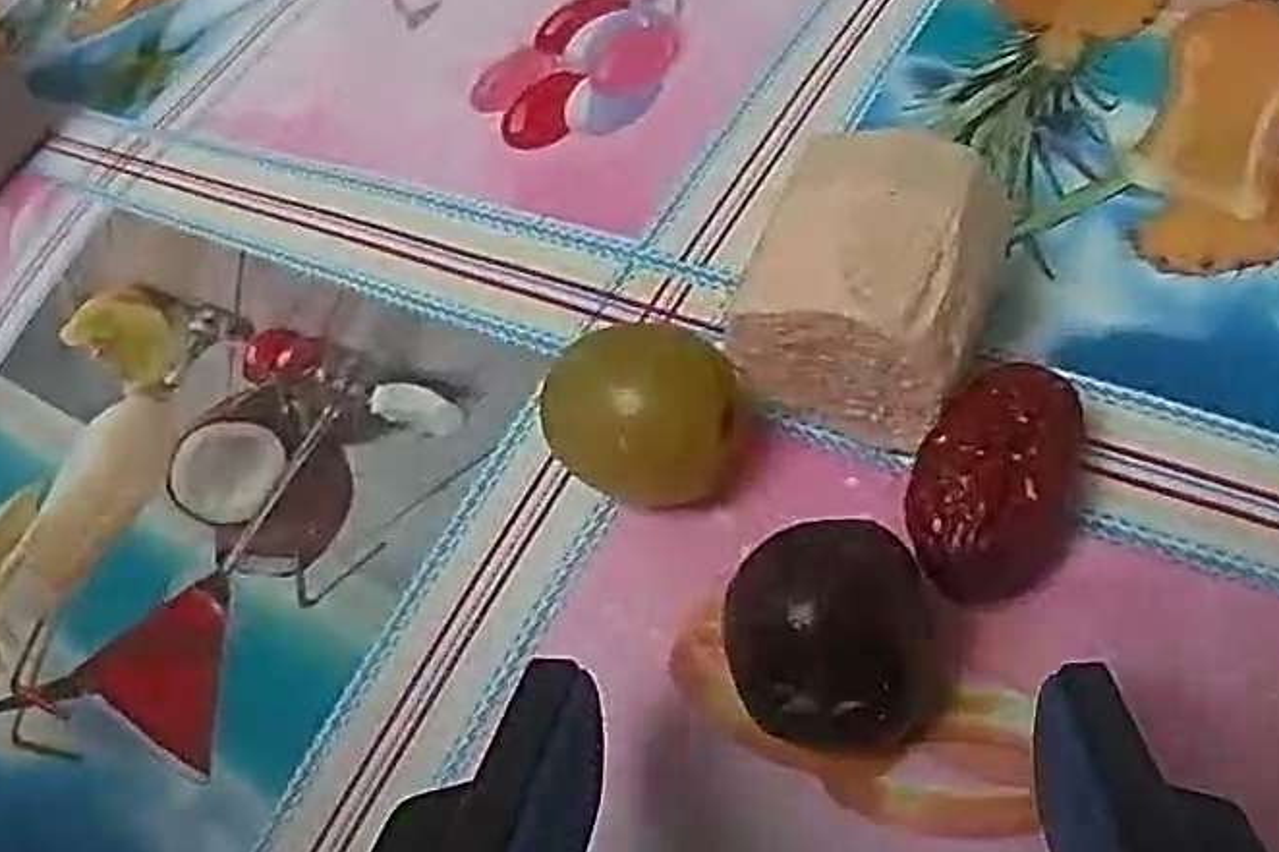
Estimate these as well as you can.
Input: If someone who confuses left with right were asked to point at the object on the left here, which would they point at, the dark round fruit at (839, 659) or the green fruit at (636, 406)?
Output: The dark round fruit.
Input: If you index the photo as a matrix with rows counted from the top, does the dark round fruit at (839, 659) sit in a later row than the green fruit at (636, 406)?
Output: Yes.
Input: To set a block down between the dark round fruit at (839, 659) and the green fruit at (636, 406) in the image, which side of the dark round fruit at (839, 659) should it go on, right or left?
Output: Left.
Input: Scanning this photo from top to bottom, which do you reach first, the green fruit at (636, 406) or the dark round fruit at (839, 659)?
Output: The green fruit.
